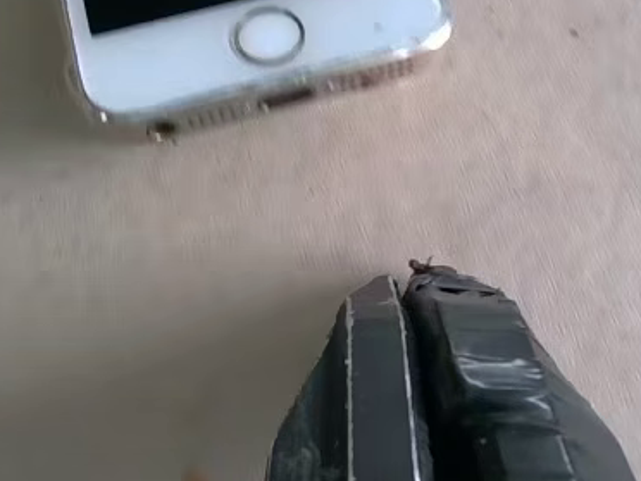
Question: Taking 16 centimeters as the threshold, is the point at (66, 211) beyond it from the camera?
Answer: Nope.

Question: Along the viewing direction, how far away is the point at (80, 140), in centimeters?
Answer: I'd say 11.3 centimeters.

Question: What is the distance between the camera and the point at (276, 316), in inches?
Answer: Its depth is about 4.1 inches.

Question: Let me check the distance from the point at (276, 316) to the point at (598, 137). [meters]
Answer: I get 0.065 meters.

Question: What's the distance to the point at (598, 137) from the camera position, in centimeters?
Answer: 11.8 centimeters or so.

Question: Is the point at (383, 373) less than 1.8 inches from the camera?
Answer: Nope.

